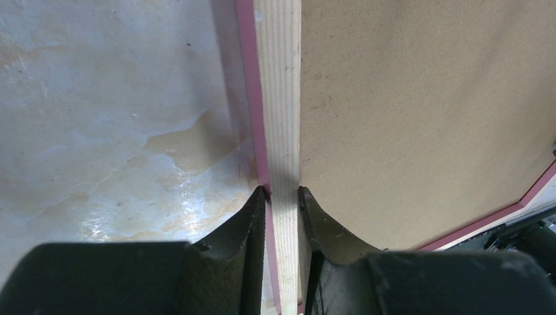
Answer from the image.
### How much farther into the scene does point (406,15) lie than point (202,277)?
~8.6 cm

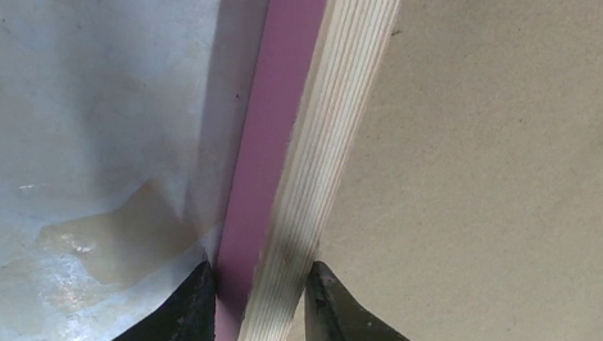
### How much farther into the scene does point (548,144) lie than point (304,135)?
~6.1 cm

